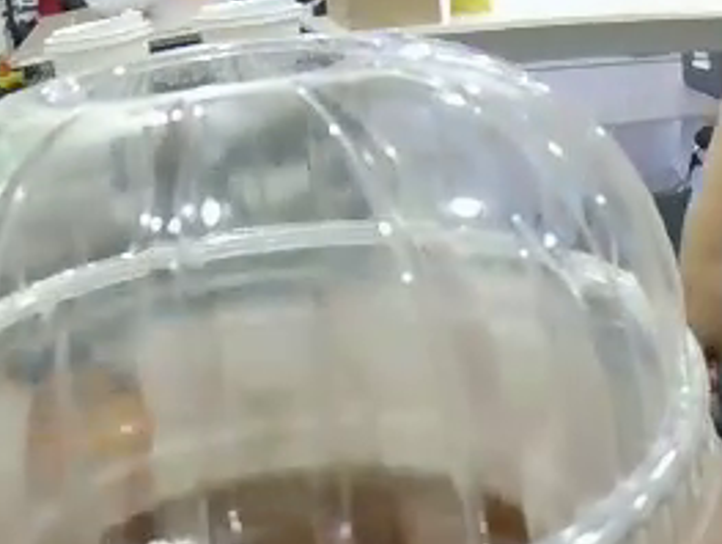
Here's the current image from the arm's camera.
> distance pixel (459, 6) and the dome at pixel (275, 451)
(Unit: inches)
78.3 inches
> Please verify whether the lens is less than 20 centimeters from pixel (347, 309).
yes
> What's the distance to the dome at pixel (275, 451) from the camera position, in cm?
8.8 centimeters
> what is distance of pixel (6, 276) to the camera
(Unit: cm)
9.1 centimeters
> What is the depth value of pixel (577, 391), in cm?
9.3 centimeters
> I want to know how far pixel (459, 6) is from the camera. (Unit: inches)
78.1 inches
